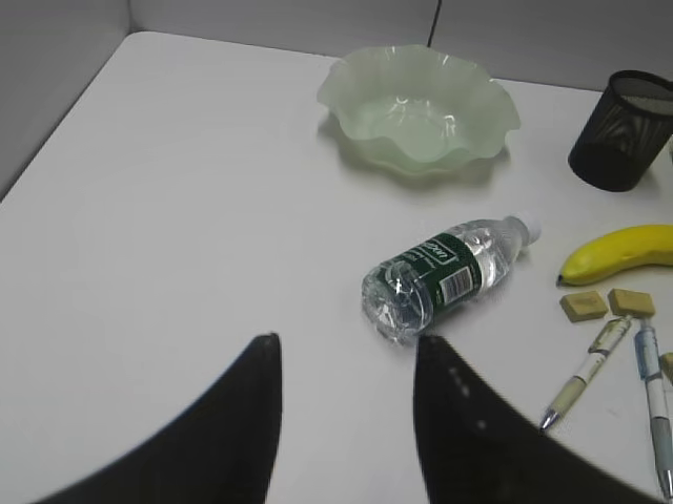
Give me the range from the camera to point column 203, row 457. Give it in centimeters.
I'd say 7.1 cm.
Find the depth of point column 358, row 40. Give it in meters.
The camera is 0.686 m from point column 358, row 40.
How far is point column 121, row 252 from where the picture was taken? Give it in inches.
17.2 in from the camera.
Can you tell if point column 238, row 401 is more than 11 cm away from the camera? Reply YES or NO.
NO
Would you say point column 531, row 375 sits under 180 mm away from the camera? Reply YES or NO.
NO
